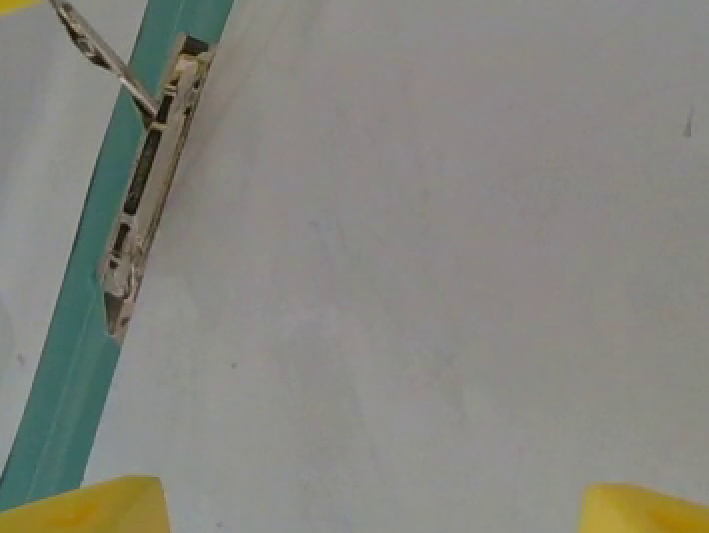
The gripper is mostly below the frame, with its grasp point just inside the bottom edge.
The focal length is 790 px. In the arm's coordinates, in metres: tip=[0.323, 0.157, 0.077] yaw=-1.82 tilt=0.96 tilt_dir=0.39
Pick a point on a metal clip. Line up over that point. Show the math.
Metal clip: at (165, 113)
Going straight down, the gripper lands at: (606, 497)
Gap right in the image: about -0.121 m
Gap up in the image: about 0.102 m
Image right, in the arm's axes = (cos(yaw), sin(yaw)) = (cos(-1.82), sin(-1.82)) = (-0.247, -0.969)
Image up, in the arm's axes = (-sin(yaw), cos(yaw)) = (0.969, -0.247)
Move = gap right * image right + gap up * image up = -0.121 * (-0.247, -0.969) + 0.102 * (0.969, -0.247) = (0.129, 0.092) m
Target = tip + move = (0.323, 0.157) + (0.129, 0.092) = (0.452, 0.249) m
Distance to move = sqrt(0.129^2 + 0.092^2) = 0.158 m
Lined up before moving (within 0.02 m)? 0.158 >= 0.02, so no
